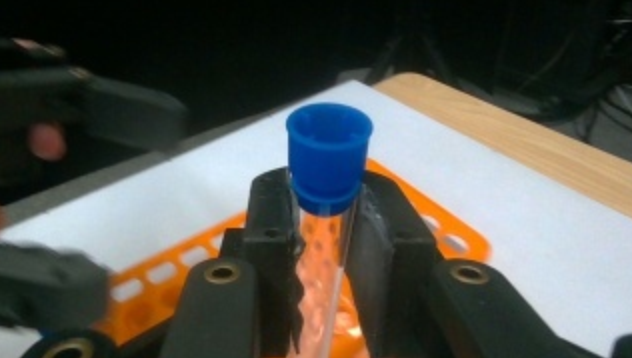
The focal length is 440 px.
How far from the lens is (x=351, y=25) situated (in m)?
1.418

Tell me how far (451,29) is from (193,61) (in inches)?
33.72

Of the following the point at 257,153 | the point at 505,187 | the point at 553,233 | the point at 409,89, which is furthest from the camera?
the point at 409,89

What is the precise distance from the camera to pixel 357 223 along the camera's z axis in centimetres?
8.8

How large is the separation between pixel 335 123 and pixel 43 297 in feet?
0.270

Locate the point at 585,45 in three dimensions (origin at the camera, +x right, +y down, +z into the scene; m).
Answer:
(0.788, -0.395, 1.354)

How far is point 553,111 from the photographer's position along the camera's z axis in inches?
59.89

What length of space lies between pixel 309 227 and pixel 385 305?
20 mm

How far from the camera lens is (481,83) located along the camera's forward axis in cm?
149.6

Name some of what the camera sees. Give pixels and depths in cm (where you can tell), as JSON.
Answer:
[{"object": "blue cap", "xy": [331, 159], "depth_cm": 7.2}, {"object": "clear test tube", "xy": [321, 275]}]

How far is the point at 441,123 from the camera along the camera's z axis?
49.7 centimetres

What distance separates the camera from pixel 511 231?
0.344 m

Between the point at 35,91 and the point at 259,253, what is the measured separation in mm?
138

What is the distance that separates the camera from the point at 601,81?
1.579 meters

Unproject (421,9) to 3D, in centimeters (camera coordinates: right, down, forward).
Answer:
(33.6, -55.1, 144.5)

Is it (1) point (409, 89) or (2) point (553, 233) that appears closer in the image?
(2) point (553, 233)

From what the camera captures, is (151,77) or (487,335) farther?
(151,77)

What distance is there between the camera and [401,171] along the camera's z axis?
408mm
